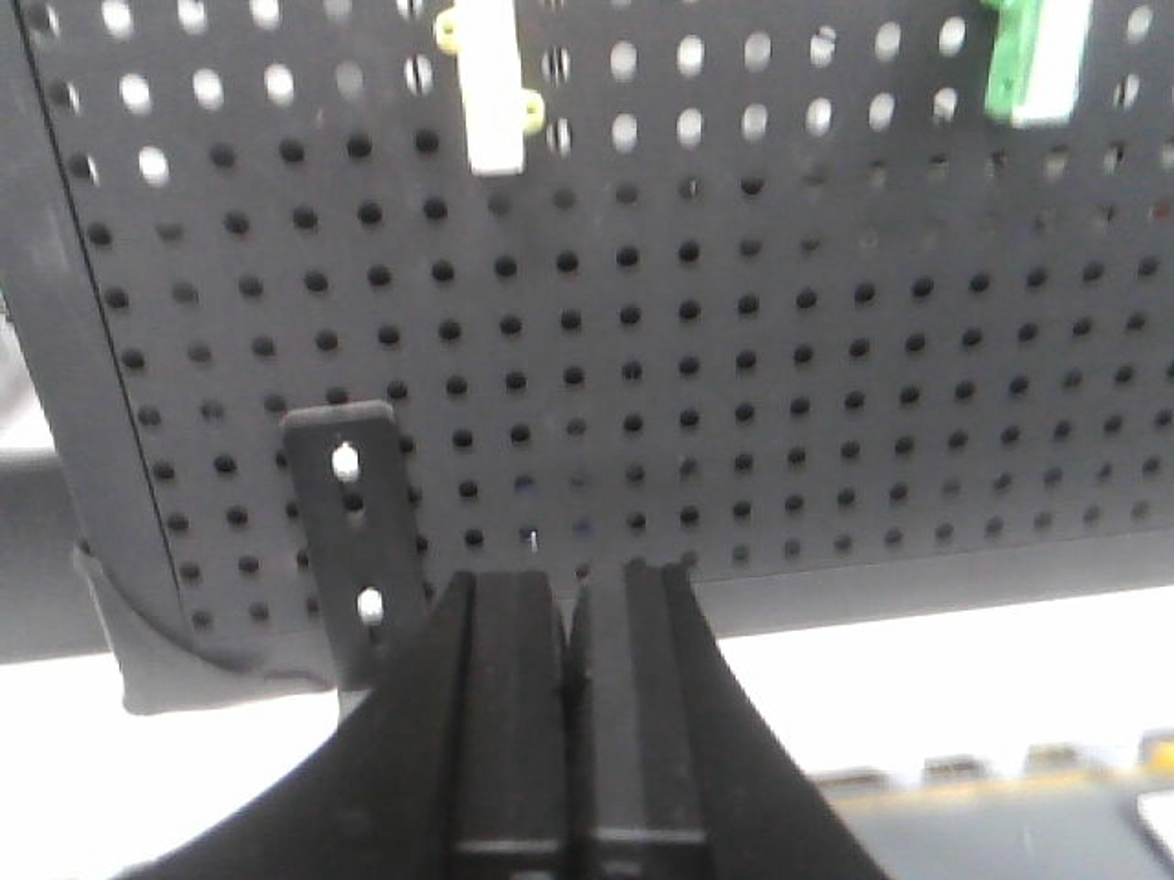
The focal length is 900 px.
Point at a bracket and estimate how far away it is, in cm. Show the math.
Pixel: (358, 532)
Edges: (311, 565), (417, 542)
Size in the image = √((417 - 311)² + (565 - 542)²) = 108 px
Real size ≈ 3.0 cm
Distance from the camera = focal length · real size / size in the image = 900 · 3.0 / 108 = 25.0 cm
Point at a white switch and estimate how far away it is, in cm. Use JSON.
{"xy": [492, 94], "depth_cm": 19.8}
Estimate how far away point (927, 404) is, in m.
0.260
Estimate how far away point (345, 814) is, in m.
0.066
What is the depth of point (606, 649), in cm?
9.2
